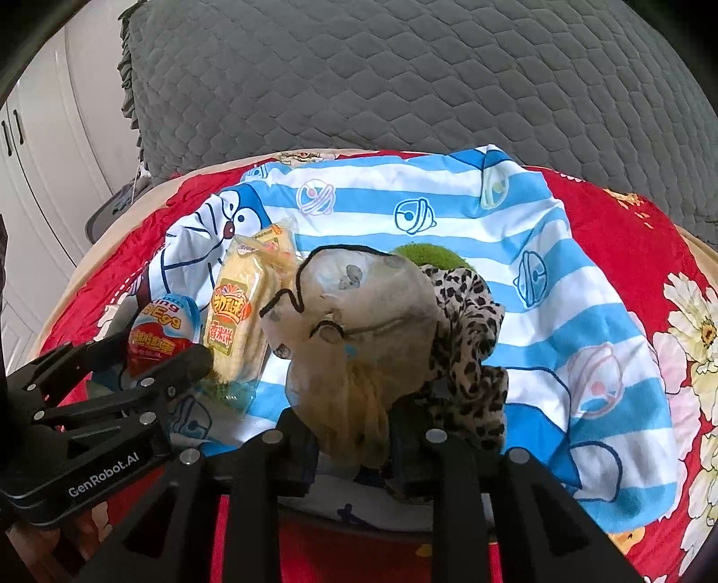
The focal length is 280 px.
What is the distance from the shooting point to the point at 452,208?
206 millimetres

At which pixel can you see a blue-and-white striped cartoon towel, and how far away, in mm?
(562, 278), 120 mm

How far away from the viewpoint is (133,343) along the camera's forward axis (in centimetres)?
12.4

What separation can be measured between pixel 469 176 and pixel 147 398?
0.251m

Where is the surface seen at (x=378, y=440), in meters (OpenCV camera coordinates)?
(0.007, 0.043, 0.087)

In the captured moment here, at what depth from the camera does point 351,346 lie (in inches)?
3.61

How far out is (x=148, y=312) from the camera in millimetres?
135

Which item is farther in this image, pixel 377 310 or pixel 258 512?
pixel 377 310

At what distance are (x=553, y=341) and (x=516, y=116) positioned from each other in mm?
389

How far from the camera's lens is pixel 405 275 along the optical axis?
9.8 cm

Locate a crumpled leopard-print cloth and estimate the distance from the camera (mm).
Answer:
(466, 341), 92 mm

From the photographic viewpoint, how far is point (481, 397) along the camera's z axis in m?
0.089

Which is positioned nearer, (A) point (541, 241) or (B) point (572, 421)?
(B) point (572, 421)

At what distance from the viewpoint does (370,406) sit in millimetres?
88

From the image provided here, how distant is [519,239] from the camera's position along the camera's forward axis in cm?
17.3

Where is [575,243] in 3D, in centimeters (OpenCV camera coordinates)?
(12.5, -4.0, 11.9)

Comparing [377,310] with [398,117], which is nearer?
[377,310]

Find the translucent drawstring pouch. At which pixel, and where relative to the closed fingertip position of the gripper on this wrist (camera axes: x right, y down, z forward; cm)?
[359,322], offset (-0.1, -3.3, -3.5)

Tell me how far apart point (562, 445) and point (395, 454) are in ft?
0.307

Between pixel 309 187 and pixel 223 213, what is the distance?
0.088m
